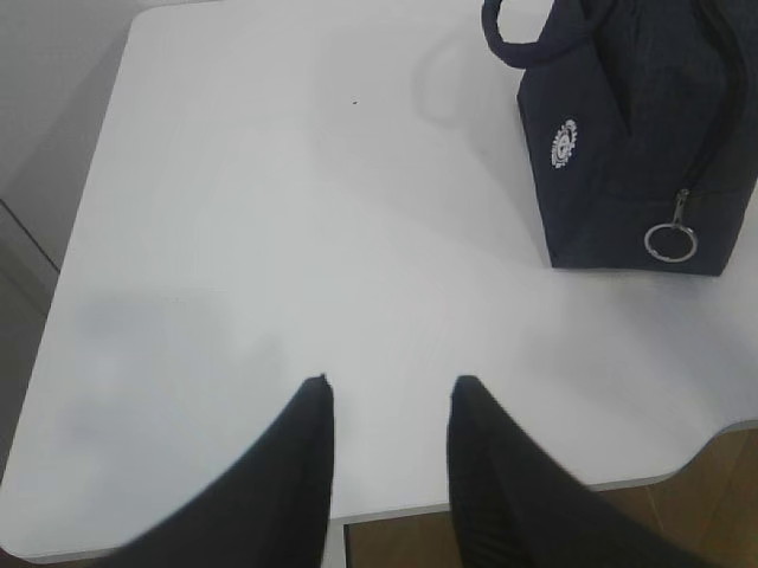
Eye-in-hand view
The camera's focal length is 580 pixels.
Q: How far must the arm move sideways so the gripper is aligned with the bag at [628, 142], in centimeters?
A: right: 14.7 centimeters
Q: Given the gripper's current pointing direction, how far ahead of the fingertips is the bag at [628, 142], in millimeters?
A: 261 millimeters
